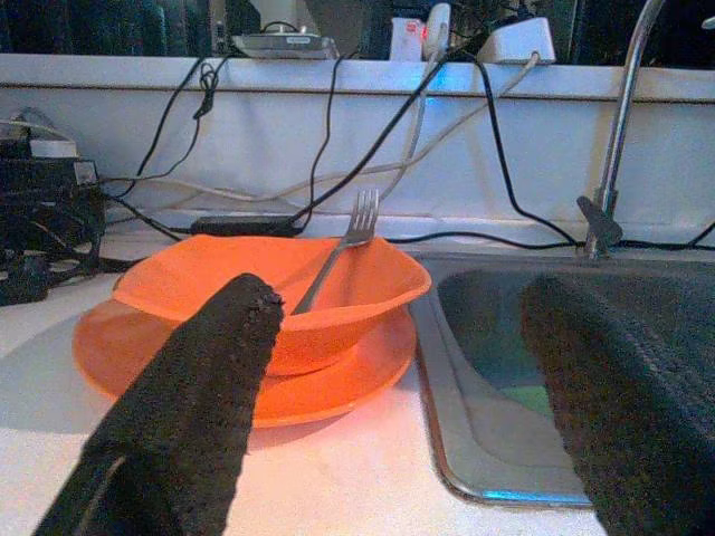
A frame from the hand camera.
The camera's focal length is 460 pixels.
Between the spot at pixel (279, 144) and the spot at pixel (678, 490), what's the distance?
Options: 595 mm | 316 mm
595 mm
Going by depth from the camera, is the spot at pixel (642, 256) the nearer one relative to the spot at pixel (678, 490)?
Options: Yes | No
No
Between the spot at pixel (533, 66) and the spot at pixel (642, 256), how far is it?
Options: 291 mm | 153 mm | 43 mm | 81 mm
291 mm
